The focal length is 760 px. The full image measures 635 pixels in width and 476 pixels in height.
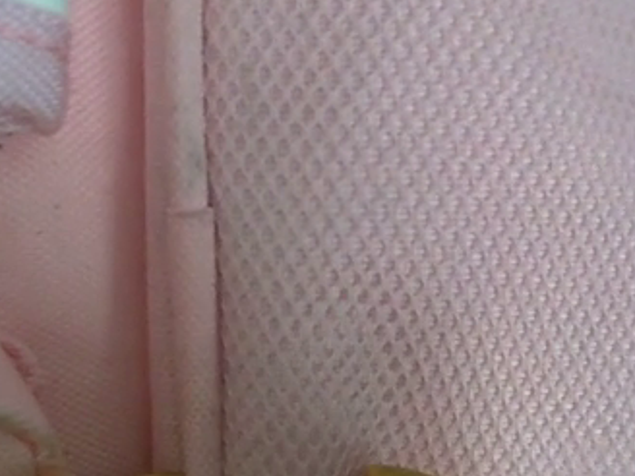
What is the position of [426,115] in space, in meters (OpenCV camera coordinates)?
(0.013, -0.015, 0.092)

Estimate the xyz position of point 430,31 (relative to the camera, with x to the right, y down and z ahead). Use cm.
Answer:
(1.3, -2.5, 9.2)

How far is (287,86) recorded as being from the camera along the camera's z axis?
0.290 feet

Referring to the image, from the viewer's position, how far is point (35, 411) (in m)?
0.08

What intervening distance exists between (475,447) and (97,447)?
47 millimetres

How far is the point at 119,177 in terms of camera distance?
9.2 cm

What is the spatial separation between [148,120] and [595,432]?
0.235ft

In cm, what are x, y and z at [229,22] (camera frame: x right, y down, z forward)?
(-1.0, -2.5, 8.7)

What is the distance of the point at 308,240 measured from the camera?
90mm

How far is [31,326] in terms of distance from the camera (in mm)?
90

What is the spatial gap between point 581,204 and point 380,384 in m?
0.04

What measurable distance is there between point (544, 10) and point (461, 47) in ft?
0.05

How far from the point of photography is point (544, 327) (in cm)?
10.0

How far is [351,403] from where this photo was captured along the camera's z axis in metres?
0.09

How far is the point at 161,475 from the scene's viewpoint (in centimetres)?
8.8

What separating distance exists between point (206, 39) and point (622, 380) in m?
0.07

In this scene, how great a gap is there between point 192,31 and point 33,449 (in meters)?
0.05

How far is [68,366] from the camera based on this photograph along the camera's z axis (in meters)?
0.09
